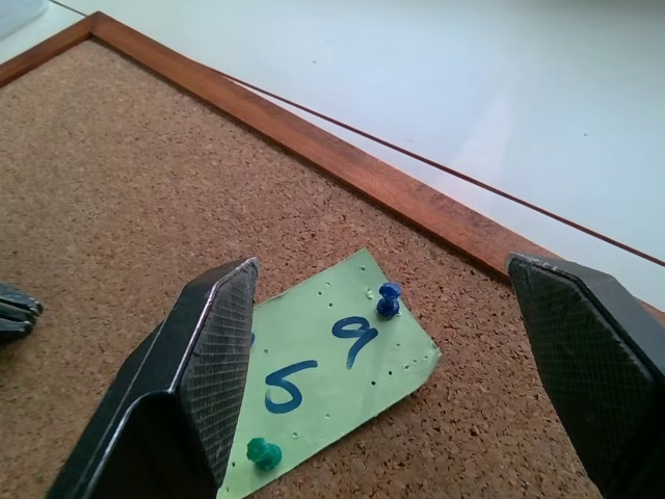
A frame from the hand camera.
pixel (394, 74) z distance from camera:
8.8in
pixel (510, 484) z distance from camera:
4.3in
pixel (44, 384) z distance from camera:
5.4in
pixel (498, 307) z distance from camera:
5.3in
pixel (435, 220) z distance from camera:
6.0in
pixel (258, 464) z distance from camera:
4.5in
